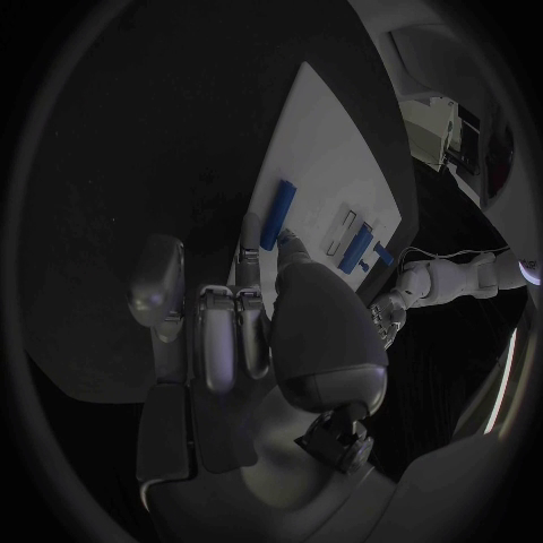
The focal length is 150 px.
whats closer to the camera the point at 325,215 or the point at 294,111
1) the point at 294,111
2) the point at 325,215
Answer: 1) the point at 294,111
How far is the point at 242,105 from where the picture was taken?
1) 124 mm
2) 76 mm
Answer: 2) 76 mm
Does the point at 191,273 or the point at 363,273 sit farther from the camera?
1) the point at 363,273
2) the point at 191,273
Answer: 1) the point at 363,273
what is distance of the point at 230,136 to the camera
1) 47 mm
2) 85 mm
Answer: 2) 85 mm
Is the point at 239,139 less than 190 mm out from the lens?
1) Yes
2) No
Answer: 1) Yes
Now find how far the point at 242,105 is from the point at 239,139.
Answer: 19 mm.
